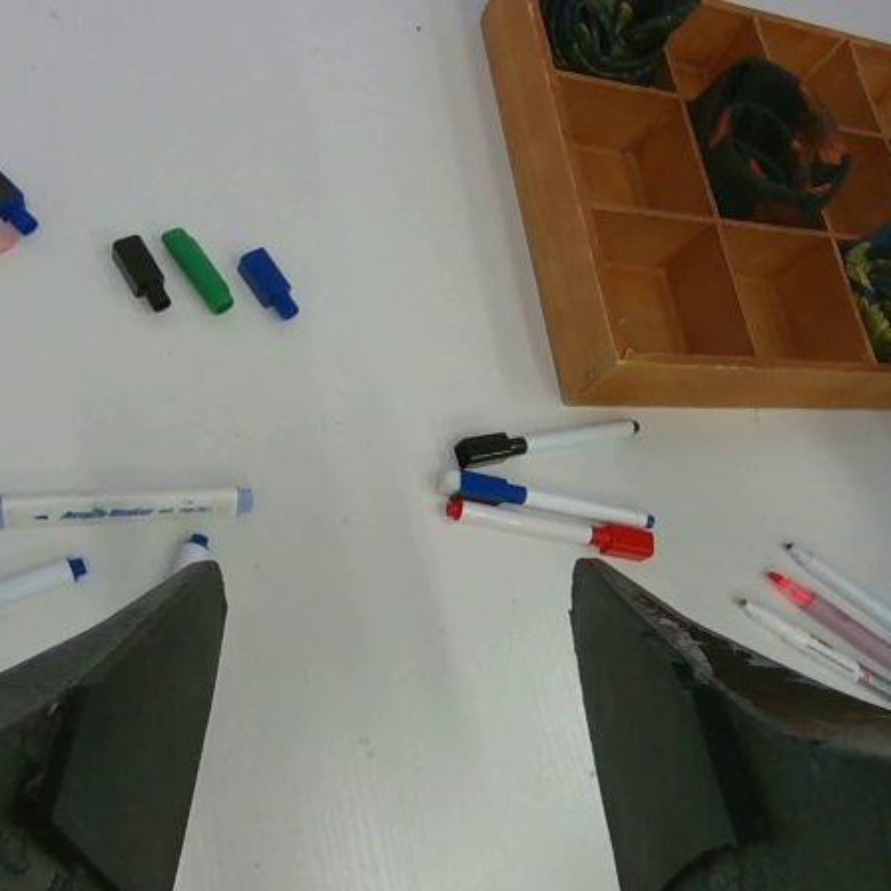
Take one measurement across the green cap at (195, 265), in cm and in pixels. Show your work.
True size: about 4.4 cm
Edge pixels: (169, 229), (228, 309)
Size in the image = sqrt((228 - 169)^2 + (309 - 229)^2) = 99 px
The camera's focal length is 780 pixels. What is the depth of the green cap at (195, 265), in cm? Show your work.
Distance = focal length * true size / size in the image = 780 * 4.4 / 99 = 34.7 cm
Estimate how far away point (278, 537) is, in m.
0.323
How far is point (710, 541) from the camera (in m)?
0.399
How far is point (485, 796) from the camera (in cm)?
31.6
